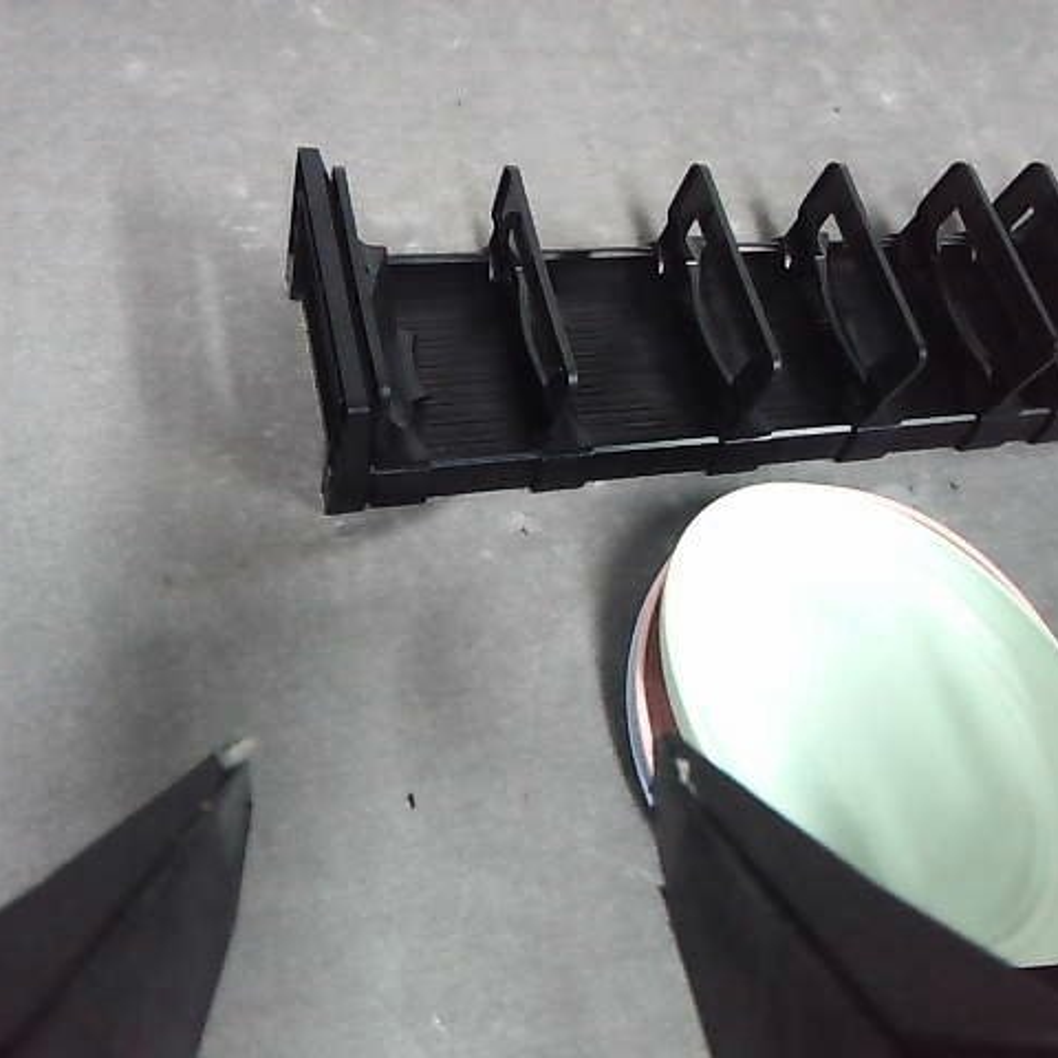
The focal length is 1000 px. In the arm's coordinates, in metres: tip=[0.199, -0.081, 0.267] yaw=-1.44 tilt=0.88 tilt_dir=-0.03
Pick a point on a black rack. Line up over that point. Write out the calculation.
Black rack: pixel (721, 351)
Spot straight below the gripper: (320, 976)
Gap right in the picture ≈ 0.156 m
Gap up in the picture ≈ 0.245 m
Picture right, in the arm's axes = (cos(yaw), sin(yaw)) = (cos(-1.44), sin(-1.44)) = (0.130, -0.991)
Picture up, in the arm's axes = (-sin(yaw), cos(yaw)) = (0.991, 0.130)
Move = gap right · picture right + gap up · picture up = 0.156 · (0.130, -0.991) + 0.245 · (0.991, 0.130) = (0.263, -0.123) m
Target = tip + move = (0.199, -0.081) + (0.263, -0.123) = (0.462, -0.204) m
Length of the move = √(0.263² + (-0.123)²) = 0.290 m
Lined up before moving (within 0.02 m)? 0.290 ≥ 0.02, so no
